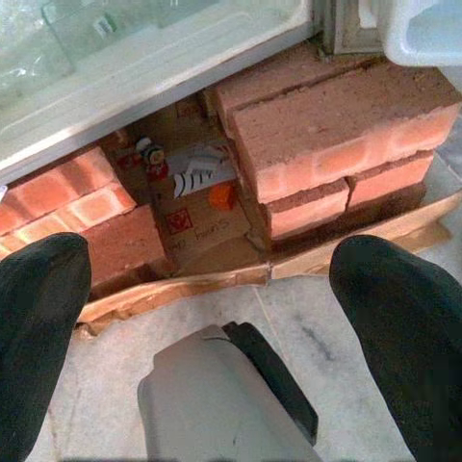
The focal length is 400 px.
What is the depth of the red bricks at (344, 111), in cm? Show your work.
True span ≈ 9.9 cm
Edge pixels: (333, 78), (363, 170)
Span in pixels = √((363 - 333)² + (170 - 78)²) = 97 px
Distance from the camera = focal length · true span / span in pixels = 400 · 9.9 / 97 = 40.8 cm
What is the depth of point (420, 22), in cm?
24.8
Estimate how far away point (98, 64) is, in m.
0.426
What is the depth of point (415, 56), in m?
0.264
